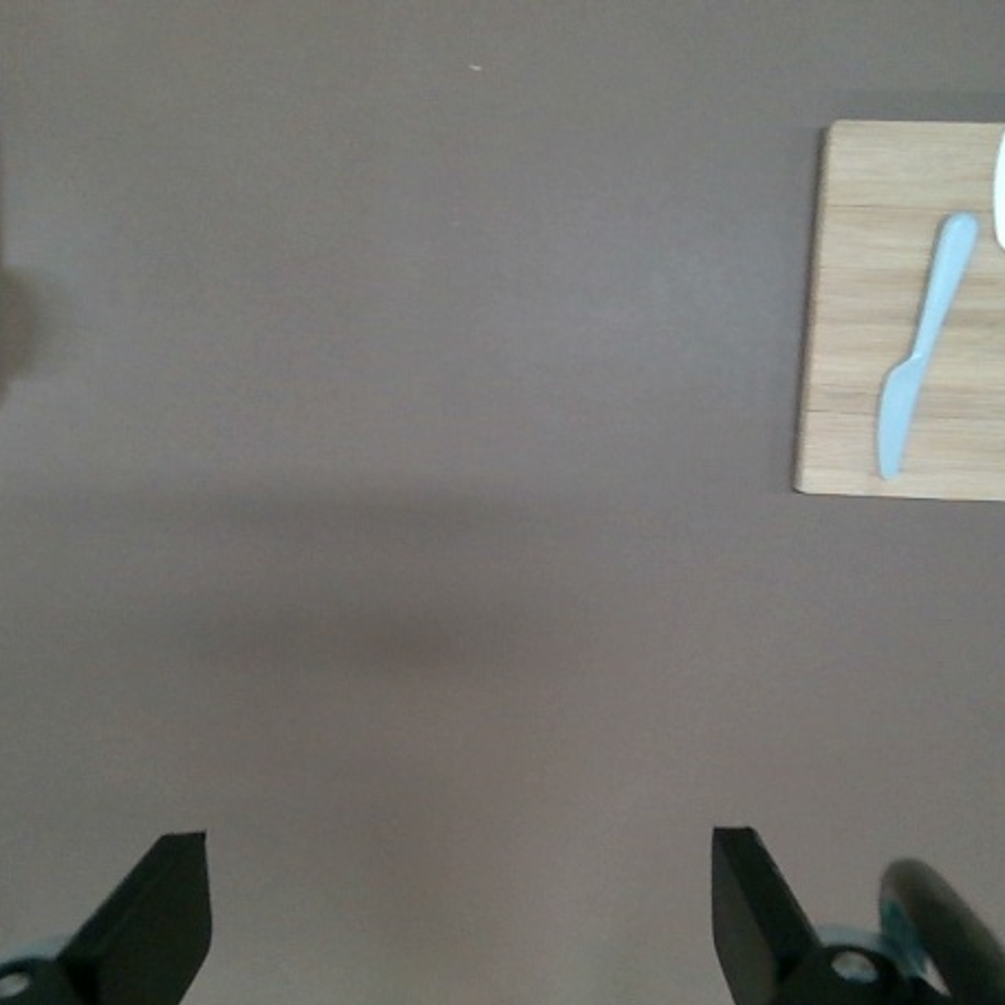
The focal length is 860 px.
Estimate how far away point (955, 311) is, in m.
0.560
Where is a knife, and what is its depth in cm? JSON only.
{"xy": [959, 230], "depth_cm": 55.1}
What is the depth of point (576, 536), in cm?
60.5
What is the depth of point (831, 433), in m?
0.574
